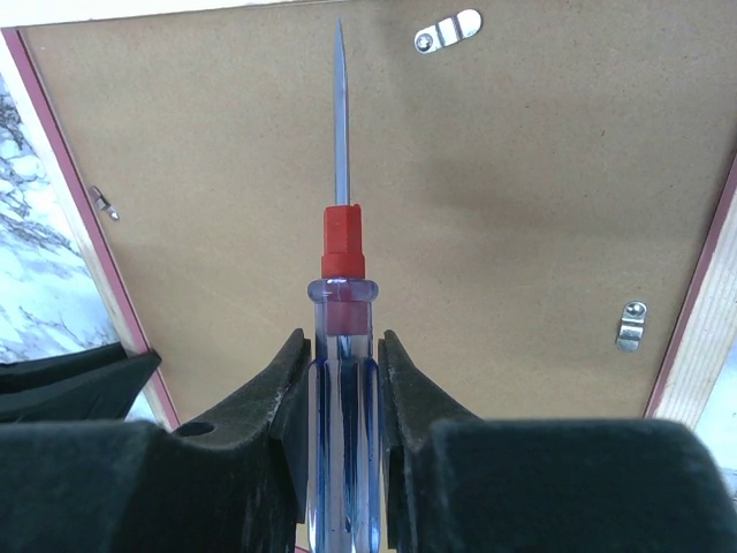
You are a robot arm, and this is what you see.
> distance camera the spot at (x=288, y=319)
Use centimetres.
It's 25.4 centimetres away.
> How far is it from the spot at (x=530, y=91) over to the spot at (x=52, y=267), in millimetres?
About 358 millimetres, straight-line.
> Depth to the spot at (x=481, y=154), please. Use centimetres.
Maybe 16.9 centimetres.
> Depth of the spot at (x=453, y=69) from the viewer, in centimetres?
Maybe 15.8 centimetres.
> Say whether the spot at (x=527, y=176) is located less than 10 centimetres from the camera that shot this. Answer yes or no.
No.
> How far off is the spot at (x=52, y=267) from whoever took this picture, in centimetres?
About 34.2 centimetres from the camera.
